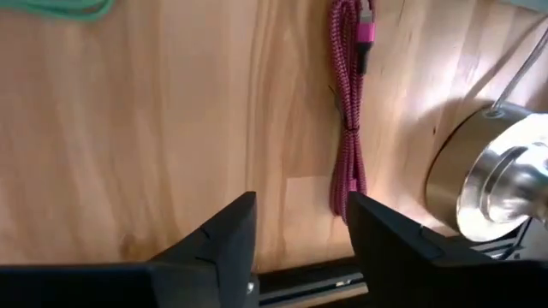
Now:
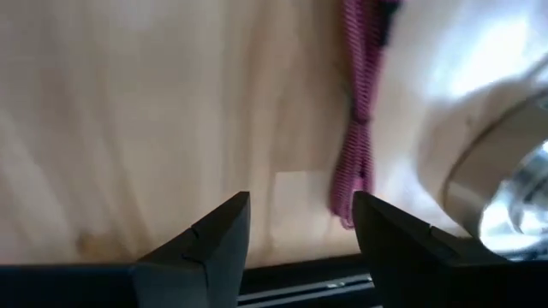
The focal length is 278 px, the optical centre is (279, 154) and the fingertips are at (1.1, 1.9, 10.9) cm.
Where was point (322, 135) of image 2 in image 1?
[322, 144]
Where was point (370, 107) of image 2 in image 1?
[357, 117]
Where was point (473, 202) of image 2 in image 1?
[448, 199]
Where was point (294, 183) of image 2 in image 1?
[302, 188]
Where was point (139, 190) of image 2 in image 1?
[177, 197]
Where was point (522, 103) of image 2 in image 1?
[471, 115]
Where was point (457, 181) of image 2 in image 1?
[432, 183]
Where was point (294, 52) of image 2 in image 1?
[296, 77]
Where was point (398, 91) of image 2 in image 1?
[376, 108]
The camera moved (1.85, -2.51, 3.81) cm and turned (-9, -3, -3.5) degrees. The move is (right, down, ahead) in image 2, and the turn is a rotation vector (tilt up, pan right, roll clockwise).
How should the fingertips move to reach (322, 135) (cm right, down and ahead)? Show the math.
In image 1: (322, 144)
Lens distortion: small
Without the rotation = (322, 144) rotated by (9, 3, 3.5) degrees = (340, 103)
Shift in y = 103 − 135 = -32 px
Pixels from centre = 103 − 154 = -51 px
Depth = (focal length × move down − pixels from centre × move ahead) ÷ shift = (278 × (-2.51) − (-51) × 3.81) ÷ (-32) = (-697.78 − (-194.31)) ÷ (-32) = -503.47 ÷ (-32) = 15.7 cm
Right of the camera = (x − centre x) × depth ÷ focal length = (322 − 279) × 15.7 ÷ 278 = 2.4 cm
Down from the camera = (y − centre y) × depth ÷ focal length = (135 − 154) × 15.7 ÷ 278 = -1.1 cm
From the fingertips = (right, down, depth) − fingertips = (2.4, -1.1, 15.7) − (1.1, 1.9, 10.9) = (1.3, -3.0, 4.8) cm
Is that point where the fingertips would close? no
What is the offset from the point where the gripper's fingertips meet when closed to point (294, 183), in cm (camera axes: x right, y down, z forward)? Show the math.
In image 1: (302, 188)
Lens distortion: small
Without the rotation = (302, 188) rotated by (9, 3, 3.5) degrees = (316, 146)
Shift in y = 146 − 183 = -37 px
Pixels from centre = 146 − 154 = -8 px
Depth = (focal length × move down − pixels from centre × move ahead) ÷ shift = (278 × (-2.51) − (-8) × 3.81) ÷ (-37) = (-697.78 − (-30.48)) ÷ (-37) = -667.3 ÷ (-37) = 18.0 cm
Right of the camera = (x − centre x) × depth ÷ focal length = (294 − 279) × 18.0 ÷ 278 = 1.0 cm
Down from the camera = (y − centre y) × depth ÷ focal length = (183 − 154) × 18.0 ÷ 278 = 1.9 cm
From the fingertips = (right, down, depth) − fingertips = (1.0, 1.9, 18.0) − (1.1, 1.9, 10.9) = (-0.1, 0.0, 7.1) cm
Is that point where the fingertips would close? no
